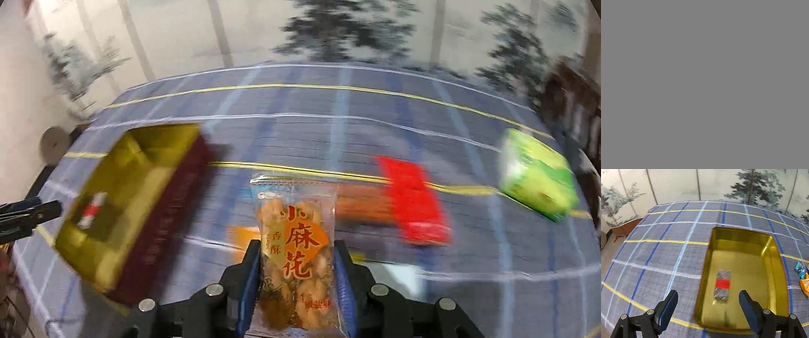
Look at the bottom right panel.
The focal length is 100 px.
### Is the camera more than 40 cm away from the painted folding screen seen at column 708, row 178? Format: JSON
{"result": true}

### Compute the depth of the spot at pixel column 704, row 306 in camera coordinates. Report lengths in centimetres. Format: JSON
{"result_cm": 18.4}

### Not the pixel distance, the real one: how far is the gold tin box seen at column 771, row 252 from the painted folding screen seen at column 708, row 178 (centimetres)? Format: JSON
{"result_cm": 87.4}

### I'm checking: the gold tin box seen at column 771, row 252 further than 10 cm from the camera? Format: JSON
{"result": true}

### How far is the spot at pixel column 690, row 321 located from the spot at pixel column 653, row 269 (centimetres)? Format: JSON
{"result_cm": 16.8}

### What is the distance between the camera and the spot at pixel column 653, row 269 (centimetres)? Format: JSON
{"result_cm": 25.2}

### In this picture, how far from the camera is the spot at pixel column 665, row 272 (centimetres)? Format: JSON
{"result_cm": 24.3}

